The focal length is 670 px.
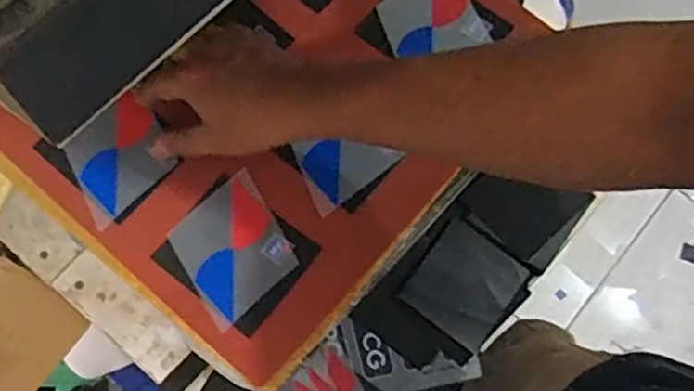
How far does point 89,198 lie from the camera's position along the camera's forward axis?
51.0 centimetres

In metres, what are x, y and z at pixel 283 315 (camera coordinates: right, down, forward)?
(-0.051, 0.093, 0.512)

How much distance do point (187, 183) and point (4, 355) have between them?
0.293 metres

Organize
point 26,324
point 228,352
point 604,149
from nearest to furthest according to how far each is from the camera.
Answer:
point 604,149 → point 228,352 → point 26,324

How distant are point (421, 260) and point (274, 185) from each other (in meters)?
0.203

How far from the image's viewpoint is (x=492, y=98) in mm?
400

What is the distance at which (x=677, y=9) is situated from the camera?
1.546 metres

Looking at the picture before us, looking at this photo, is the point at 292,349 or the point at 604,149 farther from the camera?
the point at 292,349

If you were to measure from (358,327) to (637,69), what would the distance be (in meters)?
0.370

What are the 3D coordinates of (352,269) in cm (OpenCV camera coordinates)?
(0.1, 5.9, 53.4)

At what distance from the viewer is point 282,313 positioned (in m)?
0.512

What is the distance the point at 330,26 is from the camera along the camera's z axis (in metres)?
0.585

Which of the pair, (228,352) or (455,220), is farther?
(455,220)

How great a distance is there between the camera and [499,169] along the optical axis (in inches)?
16.74

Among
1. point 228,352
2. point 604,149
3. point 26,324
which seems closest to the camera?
point 604,149

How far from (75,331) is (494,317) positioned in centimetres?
42.9

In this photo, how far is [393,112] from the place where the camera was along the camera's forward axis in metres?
0.433

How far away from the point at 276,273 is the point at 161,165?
0.125 meters

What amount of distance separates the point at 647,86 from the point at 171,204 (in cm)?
32.7

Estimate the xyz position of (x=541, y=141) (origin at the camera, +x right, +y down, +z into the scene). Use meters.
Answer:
(0.102, -0.028, 0.395)

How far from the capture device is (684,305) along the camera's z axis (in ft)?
4.405

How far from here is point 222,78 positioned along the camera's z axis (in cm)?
47.1
